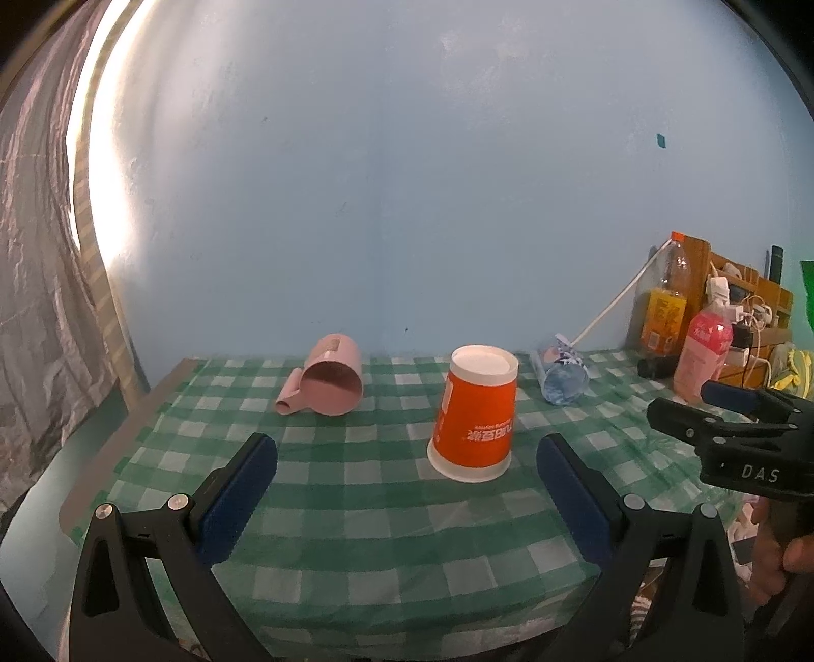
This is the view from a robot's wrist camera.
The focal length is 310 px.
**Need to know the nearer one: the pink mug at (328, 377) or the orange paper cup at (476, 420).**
orange paper cup

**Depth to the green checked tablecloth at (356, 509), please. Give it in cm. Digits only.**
23.7

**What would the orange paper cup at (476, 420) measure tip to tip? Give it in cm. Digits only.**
13.0

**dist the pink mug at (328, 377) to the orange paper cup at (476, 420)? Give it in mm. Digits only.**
193

